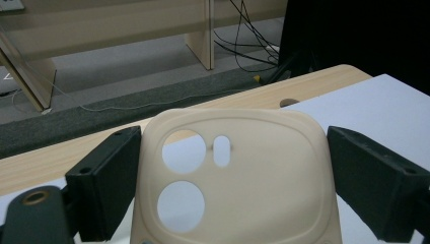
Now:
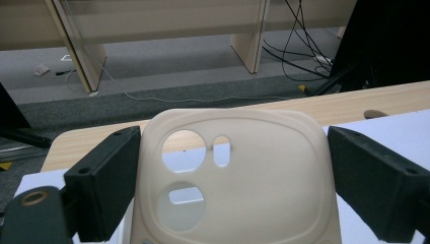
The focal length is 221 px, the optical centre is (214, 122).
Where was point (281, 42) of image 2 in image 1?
[233, 36]
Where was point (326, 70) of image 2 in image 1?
[275, 59]
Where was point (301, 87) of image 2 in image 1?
[256, 78]
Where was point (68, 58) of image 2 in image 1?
[10, 77]
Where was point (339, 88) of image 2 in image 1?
[289, 74]
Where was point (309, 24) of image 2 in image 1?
[253, 18]
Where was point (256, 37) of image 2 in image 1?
[206, 34]
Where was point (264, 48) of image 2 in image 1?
[217, 43]
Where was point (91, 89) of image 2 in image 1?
[43, 107]
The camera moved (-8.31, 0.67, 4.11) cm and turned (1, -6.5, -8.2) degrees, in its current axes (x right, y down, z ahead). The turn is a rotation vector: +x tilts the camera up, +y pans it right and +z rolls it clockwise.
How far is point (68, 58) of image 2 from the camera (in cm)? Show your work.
In image 1: (10, 77)
Lens distortion: small
Without the rotation = (10, 77) rotated by (-1, 6.5, 8.2) degrees = (60, 60)
Parallax in x = 60 - 68 = -8 px, too small to triangulate
Estimated depth ≈ 193.9 cm
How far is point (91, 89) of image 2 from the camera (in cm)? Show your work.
In image 1: (43, 107)
Lens distortion: small
Without the rotation = (43, 107) rotated by (-1, 6.5, 8.2) degrees = (83, 91)
Parallax in x = 83 - 91 = -8 px, too small to triangulate
Estimated depth ≈ 156.0 cm
